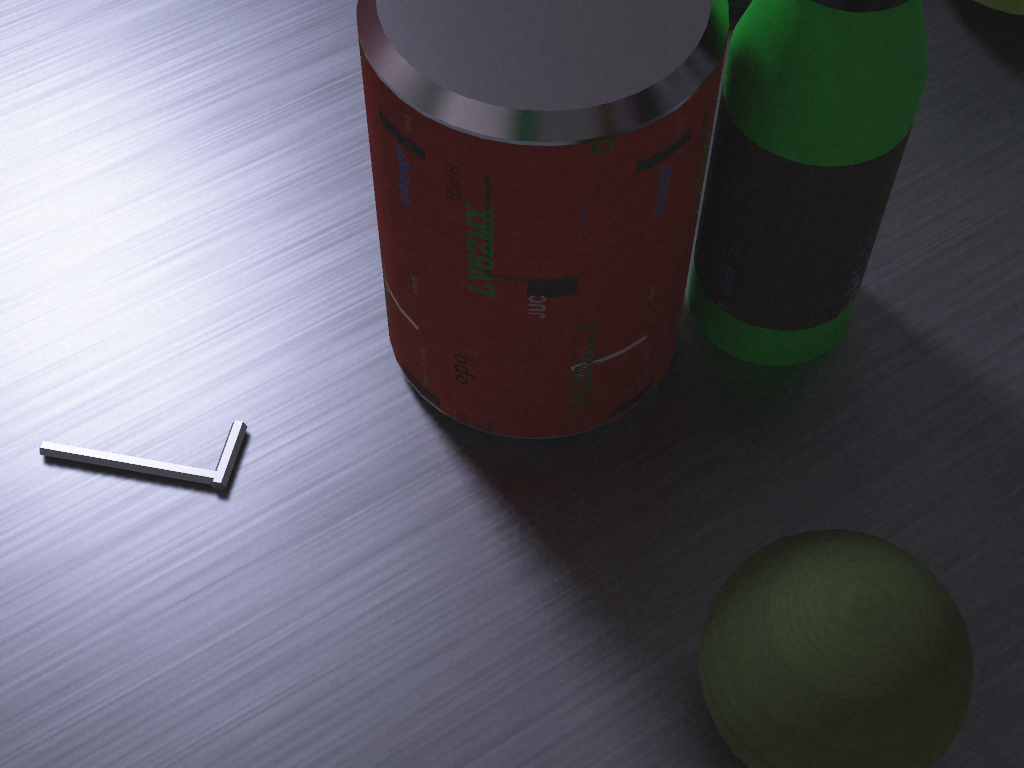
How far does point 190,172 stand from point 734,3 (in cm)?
17.1

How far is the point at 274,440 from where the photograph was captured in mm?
359

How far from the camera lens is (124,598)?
1.098ft

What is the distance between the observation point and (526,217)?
289 mm

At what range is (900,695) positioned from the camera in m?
0.27

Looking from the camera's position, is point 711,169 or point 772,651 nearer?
point 772,651

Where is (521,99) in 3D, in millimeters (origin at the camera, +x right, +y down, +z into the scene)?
(2, -53, 272)

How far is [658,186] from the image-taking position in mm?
293

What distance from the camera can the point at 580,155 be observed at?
0.28 m

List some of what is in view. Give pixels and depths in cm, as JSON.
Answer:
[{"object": "hex key", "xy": [156, 466], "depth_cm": 35.1}, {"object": "can", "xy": [538, 197], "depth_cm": 28.4}]

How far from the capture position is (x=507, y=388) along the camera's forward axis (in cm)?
33.8

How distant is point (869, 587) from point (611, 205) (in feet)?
0.29

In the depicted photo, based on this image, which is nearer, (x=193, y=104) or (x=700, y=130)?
(x=700, y=130)

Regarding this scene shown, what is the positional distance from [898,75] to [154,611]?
0.20 meters

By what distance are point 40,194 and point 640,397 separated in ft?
0.58

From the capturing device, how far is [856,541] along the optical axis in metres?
0.29

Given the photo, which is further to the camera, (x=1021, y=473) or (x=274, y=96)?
(x=274, y=96)

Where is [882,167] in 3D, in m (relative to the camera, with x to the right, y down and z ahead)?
(0.080, -0.047, 0.319)
